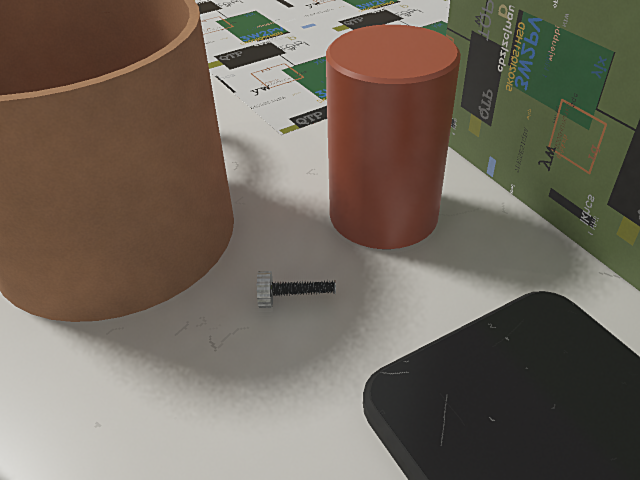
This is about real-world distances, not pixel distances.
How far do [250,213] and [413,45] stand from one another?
89 mm

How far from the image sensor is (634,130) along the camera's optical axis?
0.172 metres

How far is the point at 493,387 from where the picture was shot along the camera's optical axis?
15.6 cm

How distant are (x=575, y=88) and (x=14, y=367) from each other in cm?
19.5

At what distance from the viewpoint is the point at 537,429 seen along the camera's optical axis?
147mm

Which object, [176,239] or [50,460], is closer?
[50,460]

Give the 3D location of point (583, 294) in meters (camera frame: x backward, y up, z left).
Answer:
(-0.191, -0.018, -0.087)

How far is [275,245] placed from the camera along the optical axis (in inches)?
8.41

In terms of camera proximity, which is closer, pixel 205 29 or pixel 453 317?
pixel 453 317

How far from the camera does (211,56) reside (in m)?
0.336

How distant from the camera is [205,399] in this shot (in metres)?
0.166

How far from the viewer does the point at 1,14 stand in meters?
0.197

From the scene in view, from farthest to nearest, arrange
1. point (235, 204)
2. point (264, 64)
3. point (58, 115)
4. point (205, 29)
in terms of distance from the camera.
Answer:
point (205, 29) > point (264, 64) > point (235, 204) > point (58, 115)

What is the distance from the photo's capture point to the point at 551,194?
0.211 metres

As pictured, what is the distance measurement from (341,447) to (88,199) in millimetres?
96

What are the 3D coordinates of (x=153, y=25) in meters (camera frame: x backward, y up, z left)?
(-0.205, 0.076, 0.059)

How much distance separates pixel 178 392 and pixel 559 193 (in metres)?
0.146
